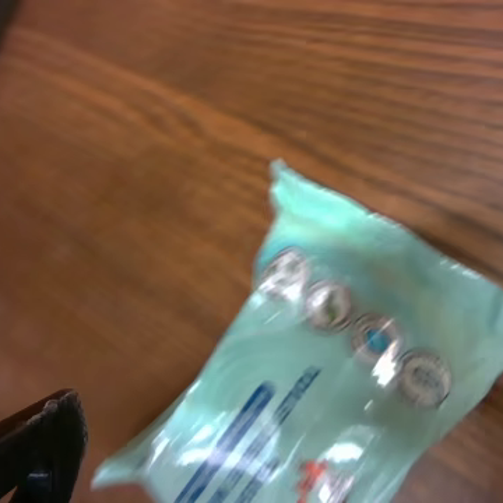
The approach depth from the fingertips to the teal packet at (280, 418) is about 3.2 centimetres.
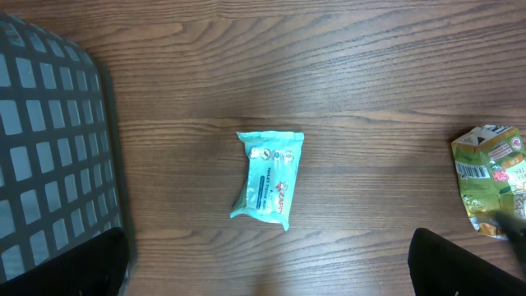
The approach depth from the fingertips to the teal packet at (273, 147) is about 23.8 centimetres.
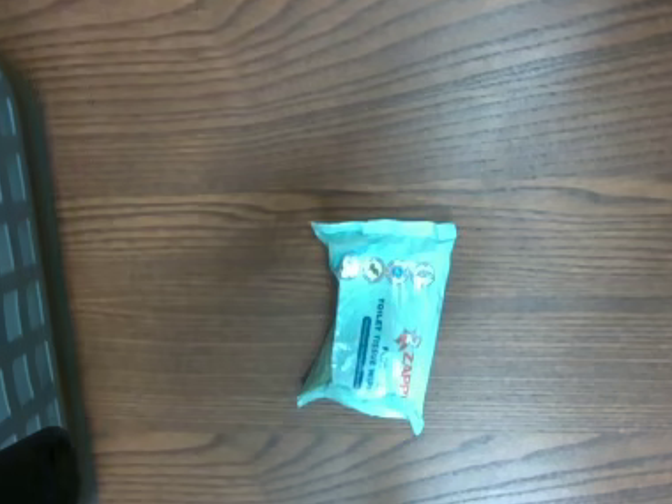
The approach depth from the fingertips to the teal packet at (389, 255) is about 23.7 centimetres.
